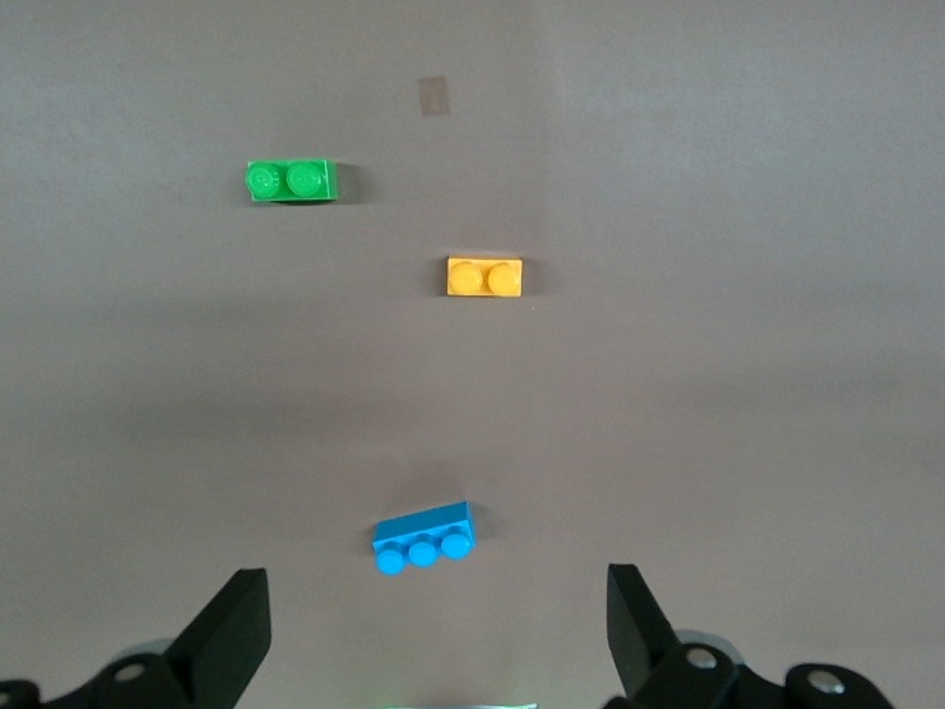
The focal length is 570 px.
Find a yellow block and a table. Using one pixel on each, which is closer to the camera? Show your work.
Yellow block: at (485, 278), depth ~ 50.1 cm
Table: at (437, 604), depth ~ 61.8 cm
Depths: 50.1 < 61.8
Answer: yellow block
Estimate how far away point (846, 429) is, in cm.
57.5
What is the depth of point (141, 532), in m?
0.580
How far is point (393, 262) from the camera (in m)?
0.514
